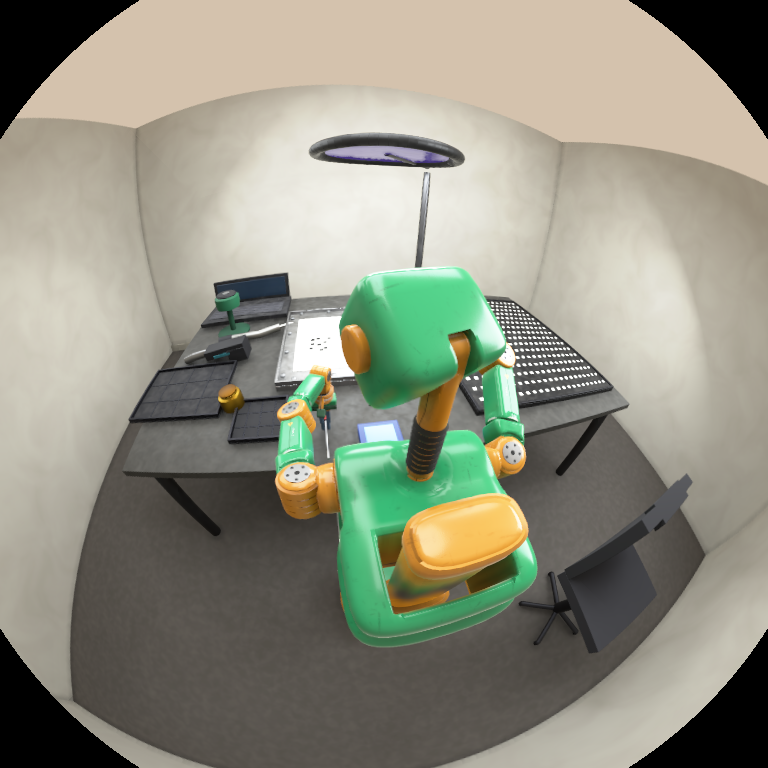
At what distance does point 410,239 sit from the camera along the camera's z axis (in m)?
2.554

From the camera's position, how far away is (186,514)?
125.8cm

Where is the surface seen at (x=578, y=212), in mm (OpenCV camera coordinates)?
(2193, -1934, 2113)

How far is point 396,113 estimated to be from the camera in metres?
1.667

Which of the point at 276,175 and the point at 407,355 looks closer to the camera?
the point at 407,355

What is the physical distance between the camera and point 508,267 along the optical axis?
293.6 cm

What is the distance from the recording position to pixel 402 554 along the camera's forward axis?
265 mm

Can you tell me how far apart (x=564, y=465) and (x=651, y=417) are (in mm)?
1241

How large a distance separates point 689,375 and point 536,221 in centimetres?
242.3

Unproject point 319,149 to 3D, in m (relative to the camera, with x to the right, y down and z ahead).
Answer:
(-0.321, -1.167, 0.988)

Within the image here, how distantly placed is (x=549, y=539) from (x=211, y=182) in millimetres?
3895

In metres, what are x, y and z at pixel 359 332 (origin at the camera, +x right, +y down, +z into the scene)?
(-0.022, -0.046, 0.242)

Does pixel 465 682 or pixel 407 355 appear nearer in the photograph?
pixel 407 355

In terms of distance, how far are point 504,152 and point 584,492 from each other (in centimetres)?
332.1

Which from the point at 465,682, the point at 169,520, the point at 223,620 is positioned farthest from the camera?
the point at 169,520

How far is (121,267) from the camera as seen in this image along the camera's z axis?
153.4 cm

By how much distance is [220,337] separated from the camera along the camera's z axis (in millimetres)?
1328

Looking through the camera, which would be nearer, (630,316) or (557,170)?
(630,316)

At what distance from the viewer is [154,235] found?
5.969 ft

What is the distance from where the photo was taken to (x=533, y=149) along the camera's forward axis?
6.465 feet

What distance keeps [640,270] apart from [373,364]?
2924mm

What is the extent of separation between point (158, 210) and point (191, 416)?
2500 mm

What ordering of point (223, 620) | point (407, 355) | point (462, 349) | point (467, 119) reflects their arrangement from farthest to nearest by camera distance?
1. point (467, 119)
2. point (223, 620)
3. point (462, 349)
4. point (407, 355)
